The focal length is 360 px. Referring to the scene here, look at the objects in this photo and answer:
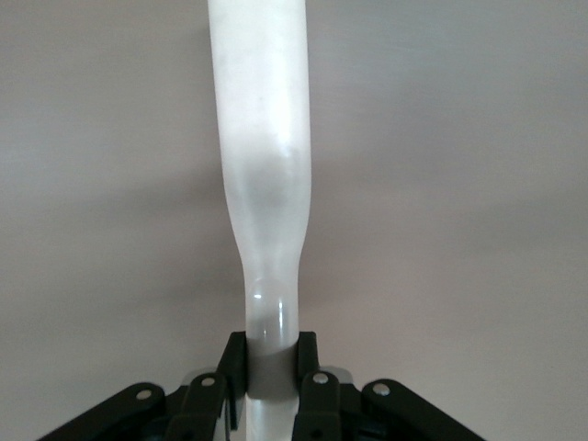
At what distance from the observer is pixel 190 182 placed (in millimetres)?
276

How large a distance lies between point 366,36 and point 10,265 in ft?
1.121

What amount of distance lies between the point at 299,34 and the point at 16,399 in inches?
16.36

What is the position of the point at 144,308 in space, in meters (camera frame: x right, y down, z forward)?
(-0.133, 0.076, 0.309)

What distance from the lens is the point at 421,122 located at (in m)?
0.258

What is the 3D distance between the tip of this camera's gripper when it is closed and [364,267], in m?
0.145

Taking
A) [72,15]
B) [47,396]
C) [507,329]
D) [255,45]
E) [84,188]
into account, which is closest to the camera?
[255,45]

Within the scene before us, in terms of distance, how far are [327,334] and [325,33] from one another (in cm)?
23.8

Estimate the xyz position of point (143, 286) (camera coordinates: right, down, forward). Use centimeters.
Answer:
(-13.1, 5.5, 30.3)

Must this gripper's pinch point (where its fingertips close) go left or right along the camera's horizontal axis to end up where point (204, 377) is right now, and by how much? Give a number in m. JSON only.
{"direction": "left", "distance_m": 0.020}

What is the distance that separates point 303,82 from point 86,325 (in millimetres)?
295

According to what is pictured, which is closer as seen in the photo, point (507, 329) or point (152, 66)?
point (152, 66)

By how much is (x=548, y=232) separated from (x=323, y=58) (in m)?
0.220

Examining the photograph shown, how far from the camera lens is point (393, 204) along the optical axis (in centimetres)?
27.5

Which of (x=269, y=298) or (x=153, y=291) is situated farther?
(x=153, y=291)

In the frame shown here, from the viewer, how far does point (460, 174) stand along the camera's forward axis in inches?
10.52

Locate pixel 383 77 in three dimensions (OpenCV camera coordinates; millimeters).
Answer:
(62, -102, 250)

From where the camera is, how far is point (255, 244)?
15.3 cm

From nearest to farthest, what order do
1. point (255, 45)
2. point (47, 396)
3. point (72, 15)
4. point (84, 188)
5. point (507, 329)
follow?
point (255, 45) → point (72, 15) → point (84, 188) → point (507, 329) → point (47, 396)

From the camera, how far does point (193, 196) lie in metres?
0.279

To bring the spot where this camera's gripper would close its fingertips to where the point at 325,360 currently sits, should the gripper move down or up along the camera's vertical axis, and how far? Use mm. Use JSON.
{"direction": "down", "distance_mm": 65}

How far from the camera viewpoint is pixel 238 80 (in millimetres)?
143

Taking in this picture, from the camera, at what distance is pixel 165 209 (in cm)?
28.3

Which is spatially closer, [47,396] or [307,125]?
[307,125]

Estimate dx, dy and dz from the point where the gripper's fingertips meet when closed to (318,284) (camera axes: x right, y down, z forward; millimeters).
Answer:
(29, -8, 133)

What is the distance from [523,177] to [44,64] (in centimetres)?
36.4

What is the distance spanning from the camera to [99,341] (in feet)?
1.051
